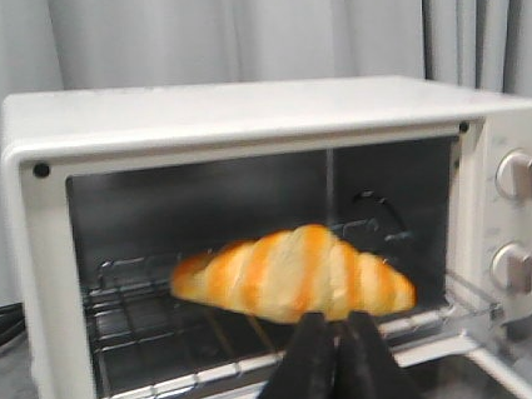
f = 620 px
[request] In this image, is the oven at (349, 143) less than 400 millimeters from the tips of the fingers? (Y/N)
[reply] Y.
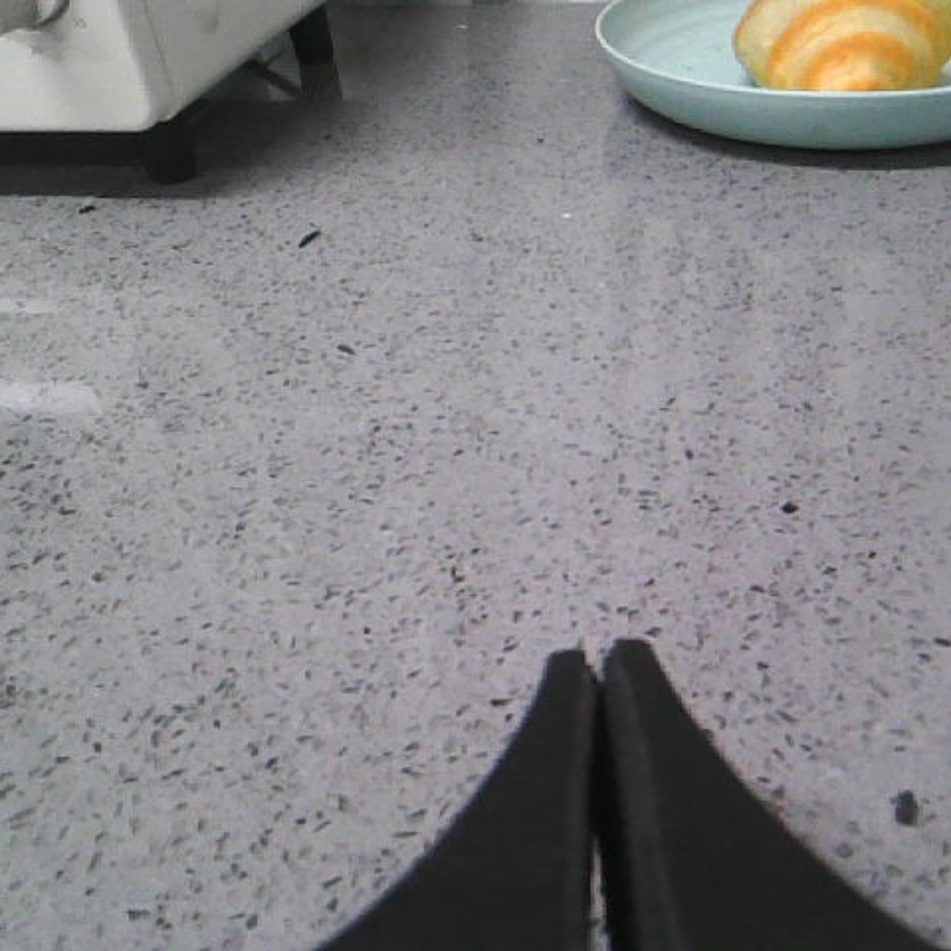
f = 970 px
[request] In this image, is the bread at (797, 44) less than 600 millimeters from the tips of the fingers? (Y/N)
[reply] Y.
